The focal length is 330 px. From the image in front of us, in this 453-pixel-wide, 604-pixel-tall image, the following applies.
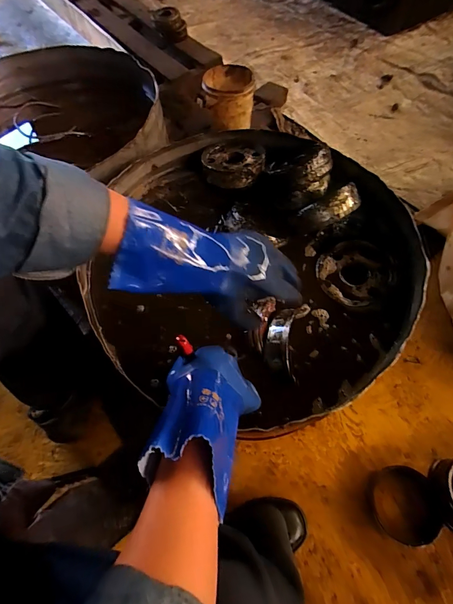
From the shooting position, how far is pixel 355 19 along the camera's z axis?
127.0 cm

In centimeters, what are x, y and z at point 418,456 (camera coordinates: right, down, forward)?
(38.2, 30.8, 65.5)

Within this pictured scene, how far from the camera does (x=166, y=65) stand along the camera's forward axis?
44.01 inches

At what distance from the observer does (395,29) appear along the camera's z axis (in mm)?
1262

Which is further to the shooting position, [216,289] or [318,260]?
[318,260]

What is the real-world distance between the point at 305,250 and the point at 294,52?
109.8 centimetres

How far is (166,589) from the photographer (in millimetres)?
205

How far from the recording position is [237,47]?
4.122ft

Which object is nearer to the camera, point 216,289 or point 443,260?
point 216,289

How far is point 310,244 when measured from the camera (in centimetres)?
57.3

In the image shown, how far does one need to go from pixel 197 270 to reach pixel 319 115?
3.314ft

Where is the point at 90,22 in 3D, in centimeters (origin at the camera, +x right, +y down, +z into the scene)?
(-45.3, -93.1, 109.6)

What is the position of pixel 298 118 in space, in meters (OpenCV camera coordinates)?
(0.237, -0.601, 1.079)

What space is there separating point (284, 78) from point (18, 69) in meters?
0.838

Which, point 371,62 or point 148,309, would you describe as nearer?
point 148,309

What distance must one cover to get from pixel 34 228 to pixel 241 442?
0.565m

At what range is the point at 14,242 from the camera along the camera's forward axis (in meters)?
0.287

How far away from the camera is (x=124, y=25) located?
48.38 inches

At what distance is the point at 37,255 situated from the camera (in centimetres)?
29.8

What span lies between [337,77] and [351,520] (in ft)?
4.437

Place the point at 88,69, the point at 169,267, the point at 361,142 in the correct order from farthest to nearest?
the point at 361,142
the point at 88,69
the point at 169,267

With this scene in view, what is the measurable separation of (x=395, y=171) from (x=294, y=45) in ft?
2.256

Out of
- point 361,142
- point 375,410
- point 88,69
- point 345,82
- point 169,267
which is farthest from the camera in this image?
point 345,82
